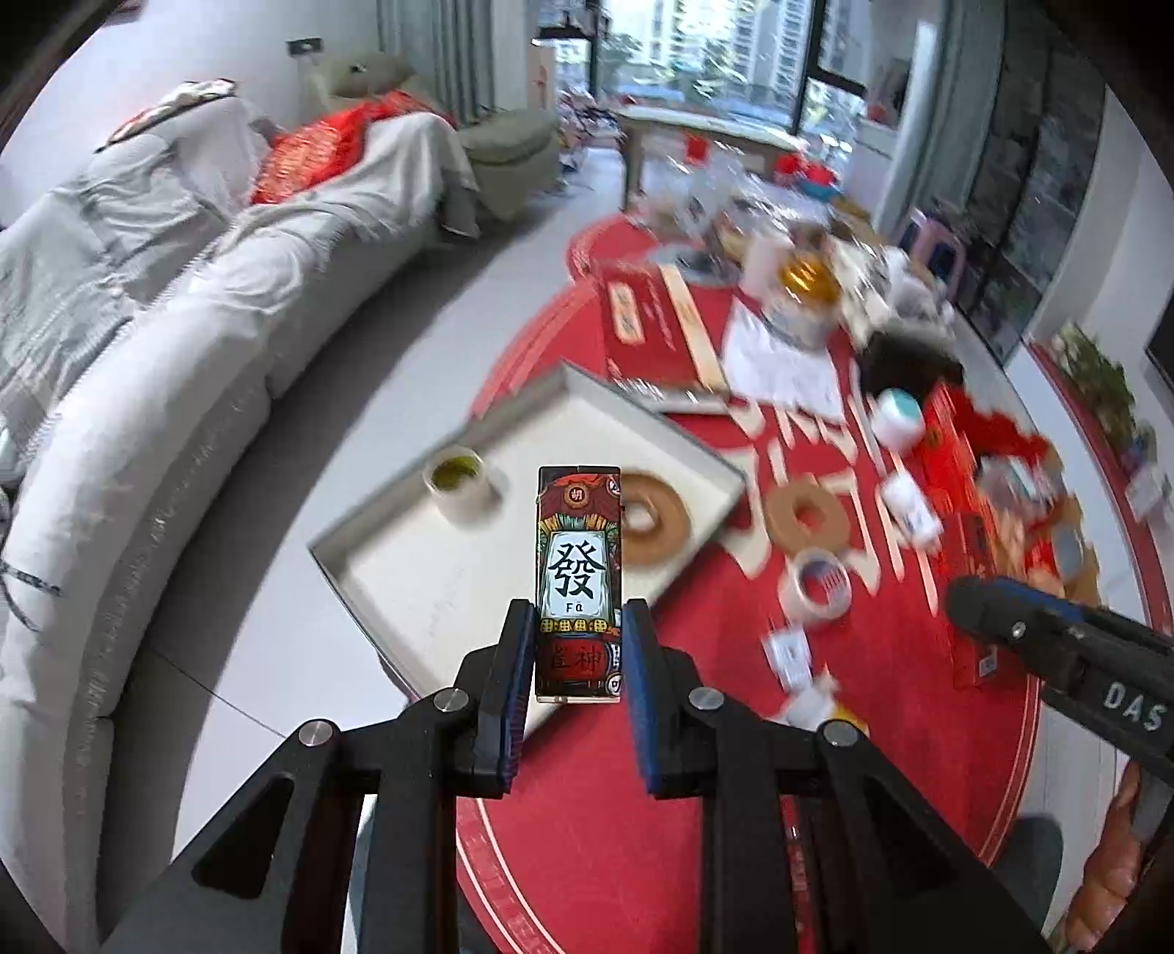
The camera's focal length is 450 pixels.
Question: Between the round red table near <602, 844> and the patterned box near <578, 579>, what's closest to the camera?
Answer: the patterned box

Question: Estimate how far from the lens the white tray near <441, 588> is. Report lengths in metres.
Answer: 0.318 m

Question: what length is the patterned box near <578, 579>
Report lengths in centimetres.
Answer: 6.5 cm

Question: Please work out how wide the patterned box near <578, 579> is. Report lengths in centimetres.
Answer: 2.3 cm

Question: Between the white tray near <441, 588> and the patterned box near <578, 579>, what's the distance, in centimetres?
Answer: 22.6 cm

